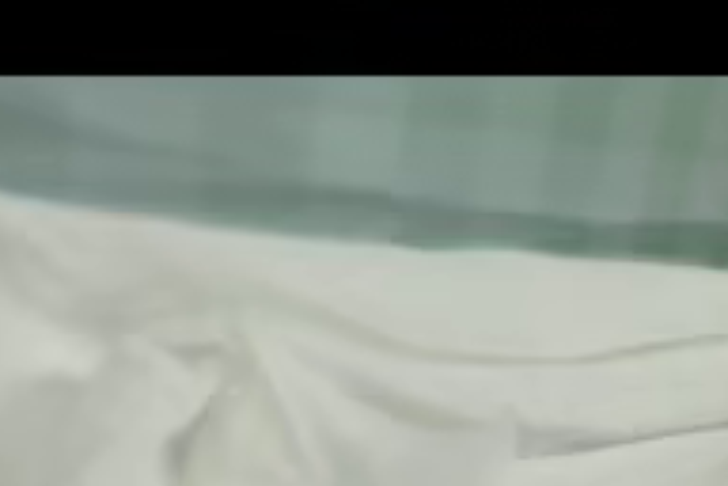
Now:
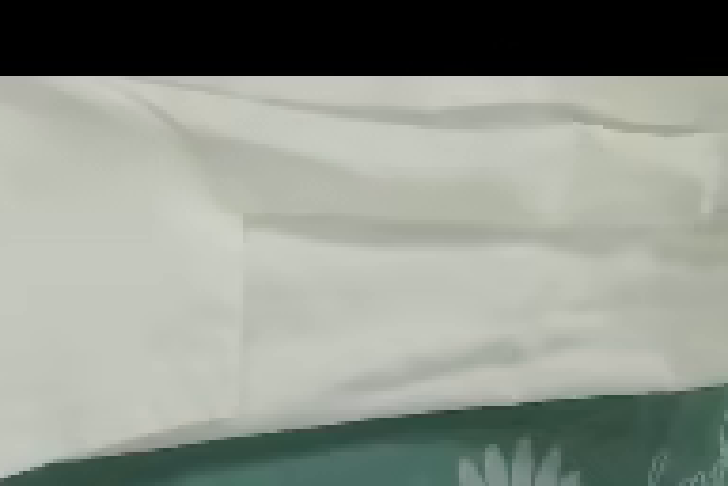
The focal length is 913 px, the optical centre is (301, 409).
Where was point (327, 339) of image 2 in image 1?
out of view
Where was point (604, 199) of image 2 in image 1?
out of view
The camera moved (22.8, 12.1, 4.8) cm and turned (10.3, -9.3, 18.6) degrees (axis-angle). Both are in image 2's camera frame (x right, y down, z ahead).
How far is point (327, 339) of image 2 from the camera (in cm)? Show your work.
In image 1: out of view, so can't triangulate
Estimated depth ≈ 37.3 cm
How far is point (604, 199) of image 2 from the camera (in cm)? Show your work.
In image 1: out of view, so can't triangulate
Estimated depth ≈ 46.4 cm
